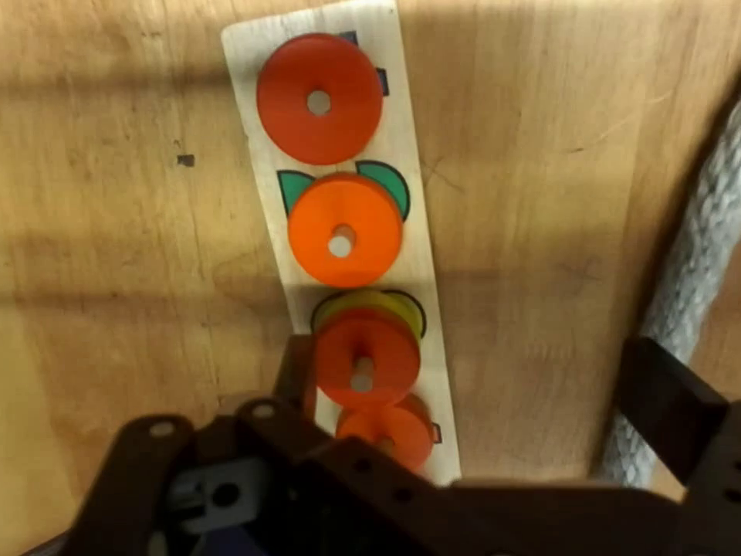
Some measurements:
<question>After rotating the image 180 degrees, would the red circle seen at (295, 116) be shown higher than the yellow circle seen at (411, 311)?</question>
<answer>no</answer>
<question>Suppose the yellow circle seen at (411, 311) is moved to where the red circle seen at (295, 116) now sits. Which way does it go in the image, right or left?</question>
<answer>left</answer>
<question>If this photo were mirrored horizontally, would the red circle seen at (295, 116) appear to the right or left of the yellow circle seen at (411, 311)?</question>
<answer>right</answer>
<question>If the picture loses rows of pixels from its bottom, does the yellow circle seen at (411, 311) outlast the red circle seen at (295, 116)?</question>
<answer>no</answer>
